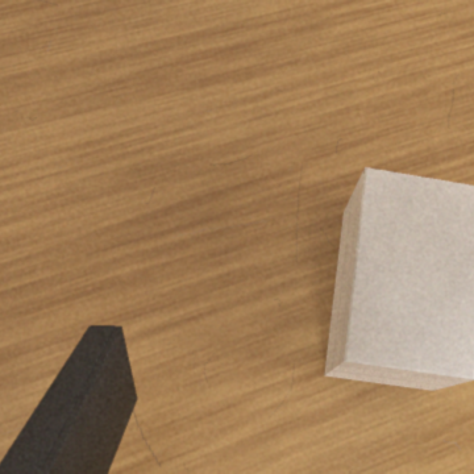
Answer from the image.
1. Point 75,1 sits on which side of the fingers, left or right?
Left
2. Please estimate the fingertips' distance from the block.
3.0 centimeters
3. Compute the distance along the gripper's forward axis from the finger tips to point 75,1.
11.2 centimeters
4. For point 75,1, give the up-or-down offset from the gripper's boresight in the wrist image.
Up: 5.2 centimeters
